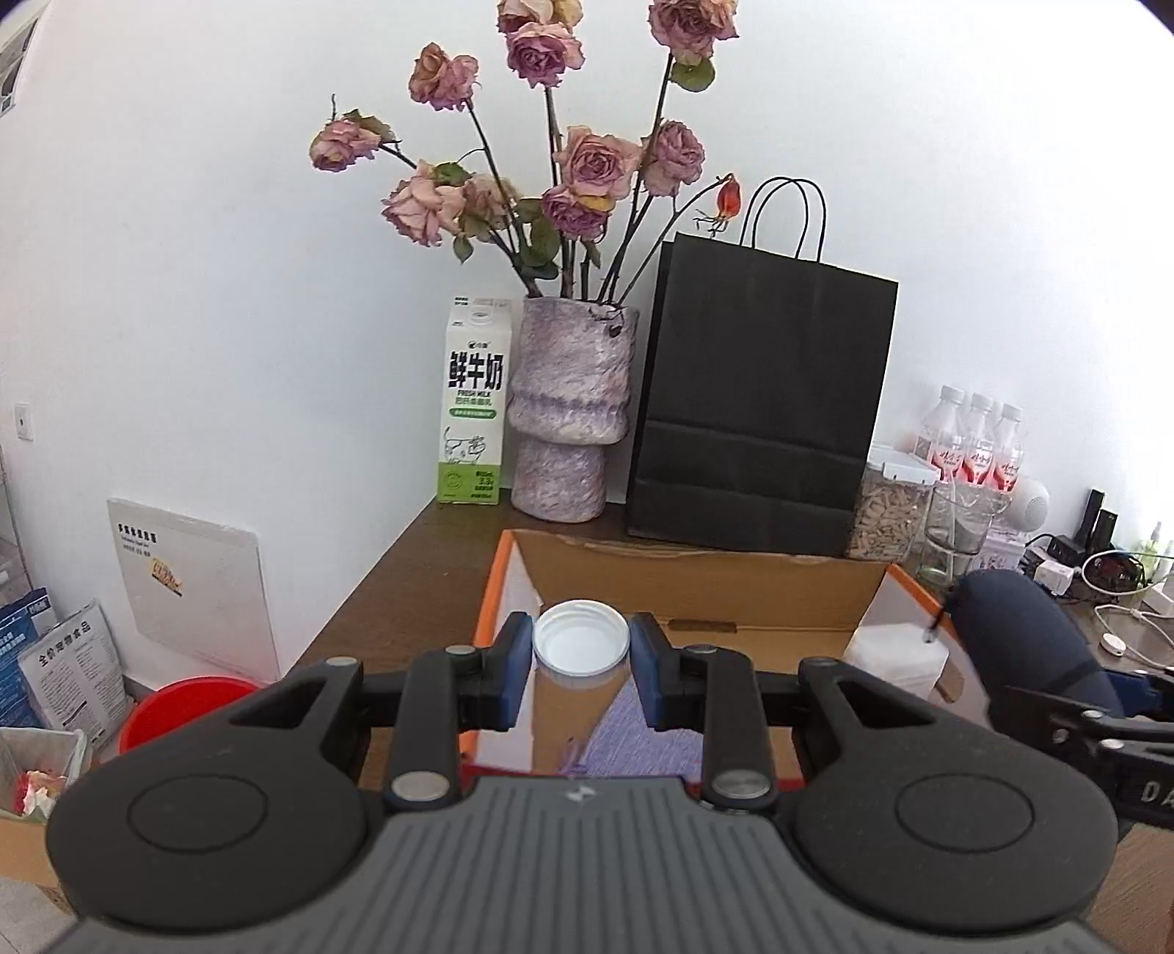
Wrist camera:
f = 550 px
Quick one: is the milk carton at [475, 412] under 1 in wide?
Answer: No
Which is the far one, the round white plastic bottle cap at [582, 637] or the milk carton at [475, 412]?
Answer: Farther: the milk carton
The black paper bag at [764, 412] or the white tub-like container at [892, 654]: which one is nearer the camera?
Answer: The white tub-like container, it seems.
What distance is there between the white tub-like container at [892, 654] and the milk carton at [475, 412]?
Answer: Looks like 47.0 cm.
